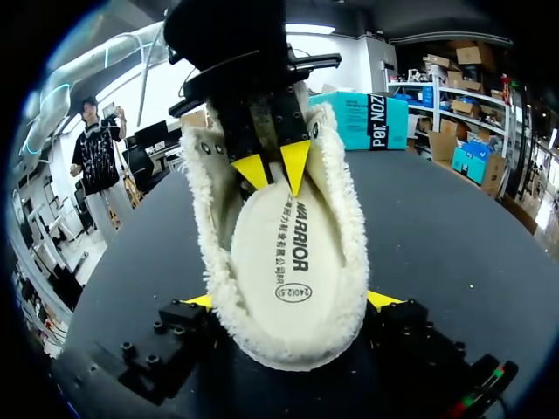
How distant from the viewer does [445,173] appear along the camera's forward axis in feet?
0.934

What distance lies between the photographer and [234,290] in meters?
0.073

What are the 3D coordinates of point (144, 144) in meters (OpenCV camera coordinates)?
(-2.315, -1.231, 1.995)

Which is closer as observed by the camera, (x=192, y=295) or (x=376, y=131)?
(x=192, y=295)

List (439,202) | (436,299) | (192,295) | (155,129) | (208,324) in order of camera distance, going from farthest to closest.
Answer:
(155,129) → (439,202) → (192,295) → (436,299) → (208,324)

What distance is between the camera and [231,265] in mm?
82

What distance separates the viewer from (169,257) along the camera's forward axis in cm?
15.4

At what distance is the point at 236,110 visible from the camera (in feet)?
0.361

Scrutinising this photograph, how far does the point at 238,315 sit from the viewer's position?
0.067 meters

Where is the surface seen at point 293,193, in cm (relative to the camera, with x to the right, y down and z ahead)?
(0.1, -1.9, 12.1)

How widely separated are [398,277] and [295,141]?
0.121 metres

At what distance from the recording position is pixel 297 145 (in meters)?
0.116

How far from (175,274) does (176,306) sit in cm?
8.8

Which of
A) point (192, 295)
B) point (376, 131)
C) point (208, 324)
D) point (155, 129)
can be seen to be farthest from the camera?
point (155, 129)

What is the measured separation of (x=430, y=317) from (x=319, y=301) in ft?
0.269

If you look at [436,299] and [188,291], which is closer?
[436,299]

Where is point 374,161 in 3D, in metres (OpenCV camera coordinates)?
(0.168, -0.123, 0.332)

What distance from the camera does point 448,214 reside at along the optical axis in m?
0.166

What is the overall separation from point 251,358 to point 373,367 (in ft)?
0.214

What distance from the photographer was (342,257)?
86 millimetres

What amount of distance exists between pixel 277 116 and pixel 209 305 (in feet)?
0.411

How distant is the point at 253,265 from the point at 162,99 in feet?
12.098

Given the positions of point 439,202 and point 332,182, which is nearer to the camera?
point 332,182
